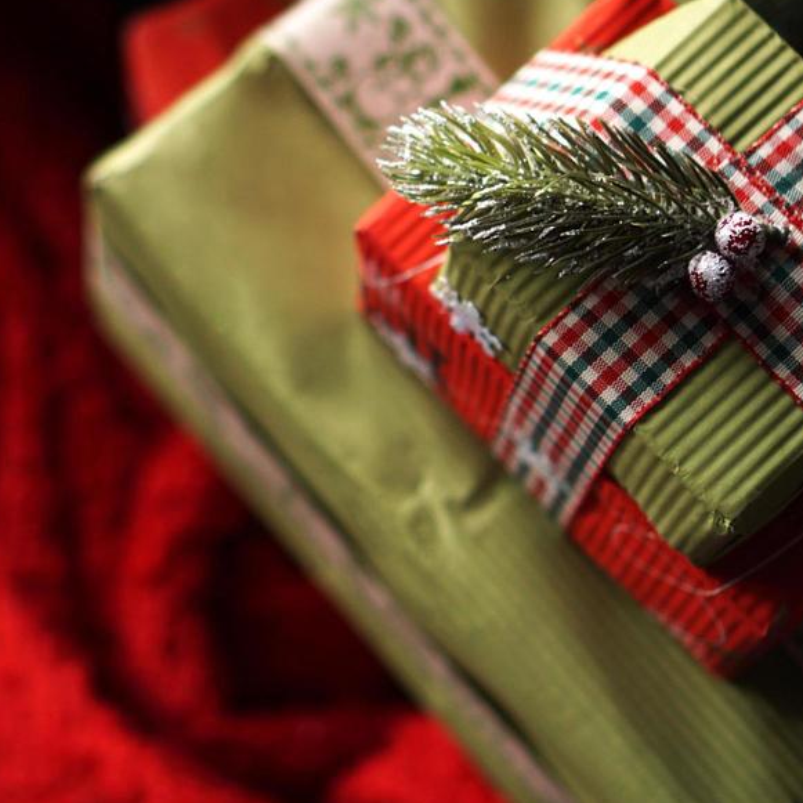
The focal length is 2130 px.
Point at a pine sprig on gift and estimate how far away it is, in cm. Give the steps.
Position in the image: (557, 191)
Opposite edges: (390, 151), (712, 227)
Size in pixels = √((712 − 390)² + (227 − 151)²) = 331 px
Actual size ≈ 8.3 cm
Distance = focal length × actual size ÷ size in pixels = 2130 × 8.3 ÷ 331 = 53.4 cm
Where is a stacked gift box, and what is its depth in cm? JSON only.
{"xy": [513, 433], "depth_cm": 61.5}
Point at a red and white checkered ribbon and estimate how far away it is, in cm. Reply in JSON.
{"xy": [762, 319], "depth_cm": 55.0}
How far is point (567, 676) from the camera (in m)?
0.652
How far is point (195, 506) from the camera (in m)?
0.838
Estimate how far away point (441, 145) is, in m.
0.542
